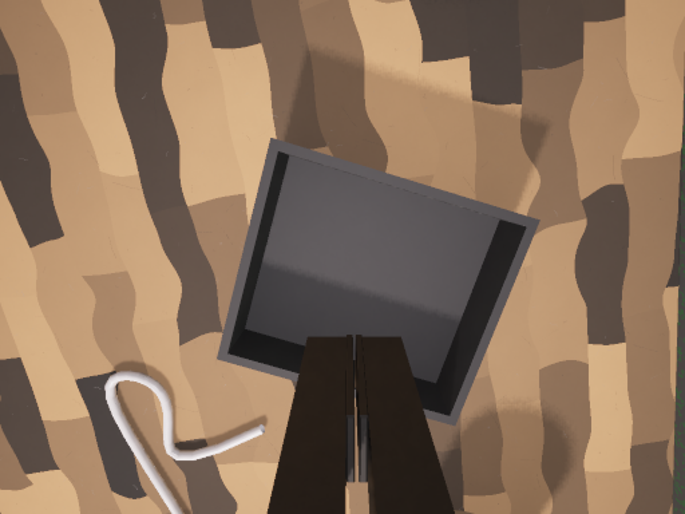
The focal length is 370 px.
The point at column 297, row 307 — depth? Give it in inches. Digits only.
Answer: 10.2
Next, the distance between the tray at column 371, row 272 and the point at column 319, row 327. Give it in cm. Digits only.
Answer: 5.4
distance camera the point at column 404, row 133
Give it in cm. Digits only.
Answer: 23.6
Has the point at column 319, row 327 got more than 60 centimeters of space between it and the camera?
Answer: No.
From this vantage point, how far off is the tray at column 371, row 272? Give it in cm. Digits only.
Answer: 25.2
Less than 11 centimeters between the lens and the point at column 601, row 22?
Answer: No.
